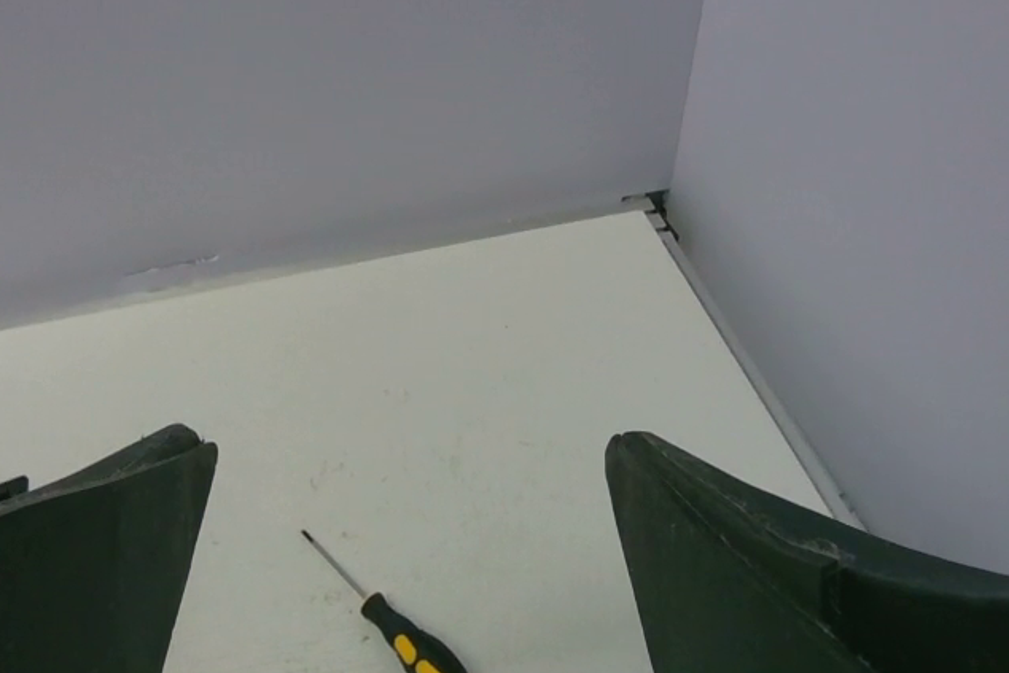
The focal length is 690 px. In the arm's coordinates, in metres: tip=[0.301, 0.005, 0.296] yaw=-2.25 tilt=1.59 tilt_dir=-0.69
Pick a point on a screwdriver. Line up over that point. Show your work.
Screwdriver: pixel (436, 670)
Spot straight below the gripper: below the picture
Error right in the picture ~ -0.020 m
Error up in the picture ~ 0.037 m
Picture right, in the arm's axes = (cos(yaw), sin(yaw)) = (cos(-2.25), sin(-2.25)) = (-0.628, -0.778)
Picture up, in the arm's axes = (-sin(yaw), cos(yaw)) = (0.778, -0.628)
Move = error right * picture right + error up * picture up = -0.020 * (-0.628, -0.778) + 0.037 * (0.778, -0.628) = (0.041, -0.008) m
Target = tip + move = (0.301, 0.005) + (0.041, -0.008) = (0.342, -0.003) m
Distance to move = sqrt(0.041**2 + (-0.008)**2) = 0.042 m
Lined up before moving (within 0.02 m)? 0.042 >= 0.02, so no
